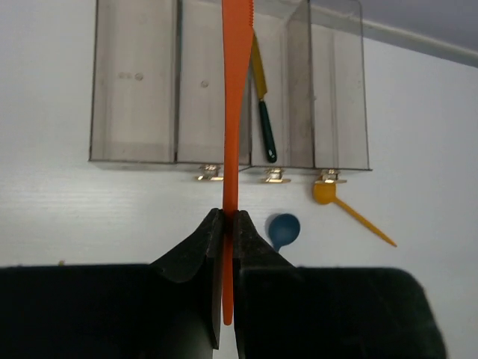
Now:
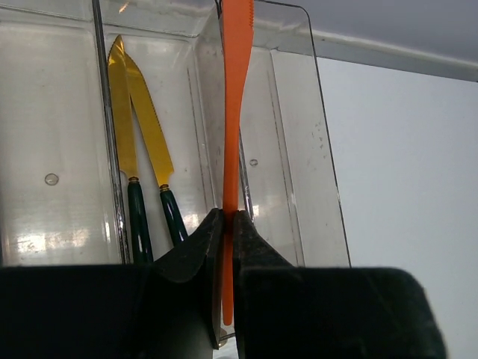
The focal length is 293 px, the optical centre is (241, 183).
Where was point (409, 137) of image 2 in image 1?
[428, 104]
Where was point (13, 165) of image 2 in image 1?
[188, 73]
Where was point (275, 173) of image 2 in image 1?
[326, 107]
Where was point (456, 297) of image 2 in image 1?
[450, 226]
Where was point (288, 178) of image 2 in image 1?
[334, 111]
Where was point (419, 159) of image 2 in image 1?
[433, 121]
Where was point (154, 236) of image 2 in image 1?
[252, 126]
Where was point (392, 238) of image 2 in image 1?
[403, 170]
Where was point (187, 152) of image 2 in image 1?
[275, 84]
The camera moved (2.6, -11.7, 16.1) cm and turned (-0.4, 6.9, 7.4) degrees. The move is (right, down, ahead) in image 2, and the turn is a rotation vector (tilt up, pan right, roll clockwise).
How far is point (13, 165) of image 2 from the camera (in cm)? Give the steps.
In image 1: (188, 73)
Lens distortion: small
Corrected for the turn = (188, 73) rotated by (0.4, -6.9, -7.4) degrees = (136, 77)
Disparity in x = 136 - 13 = 123 px
Pixels from centre = 136 - 241 = -105 px
Depth = (focal length · move right - pixels from centre · move ahead) / disparity = (293 · 2.6 - (-105) · 16.1) / 123 = (761.8 - (-1690.5)) / 123 = 2452.3 / 123 = 19.9 cm
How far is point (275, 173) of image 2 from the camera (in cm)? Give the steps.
In image 1: (326, 107)
Lens distortion: small
Corrected for the turn = (326, 107) rotated by (0.4, -6.9, -7.4) degrees = (279, 99)
Disparity in y = 99 - 173 = -74 px
Pixels from centre = 99 - 183 = -84 px
Depth = (focal length · move down - pixels from centre · move ahead) / disparity = (293 · (-11.7) - (-84) · 16.1) / (-74) = (-3428.1 - (-1352.4)) / (-74) = -2075.7 / (-74) = 28.0 cm
